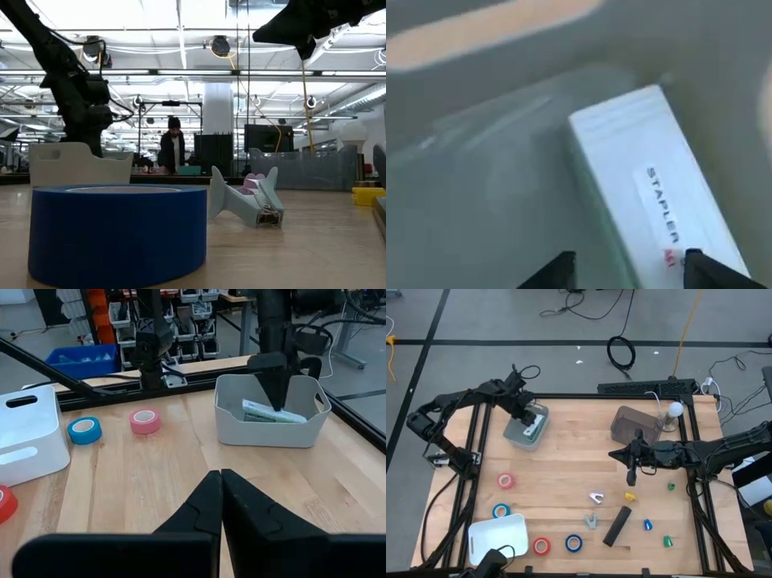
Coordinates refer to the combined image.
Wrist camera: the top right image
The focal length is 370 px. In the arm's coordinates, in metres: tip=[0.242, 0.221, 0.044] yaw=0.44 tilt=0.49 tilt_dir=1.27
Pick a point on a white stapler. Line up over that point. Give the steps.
White stapler: at (665, 235)
Where the gripper would land: (627, 263)
Error right in the image ~ 0.011 m
Error up in the image ~ 0.008 m
Image right, in the arm's axes = (cos(yaw), sin(yaw)) = (cos(0.44), sin(0.44)) = (0.905, 0.426)
Image up, in the arm's axes = (-sin(yaw), cos(yaw)) = (-0.426, 0.905)
Move = error right * image right + error up * image up = 0.011 * (0.905, 0.426) + 0.008 * (-0.426, 0.905) = (0.007, 0.012) m
Target = tip + move = (0.242, 0.221) + (0.007, 0.012) = (0.249, 0.233) m
Distance to move = sqrt(0.007**2 + 0.012**2) = 0.014 m
Lined up before the move (within 0.02 m)? 0.014 < 0.02, so yes
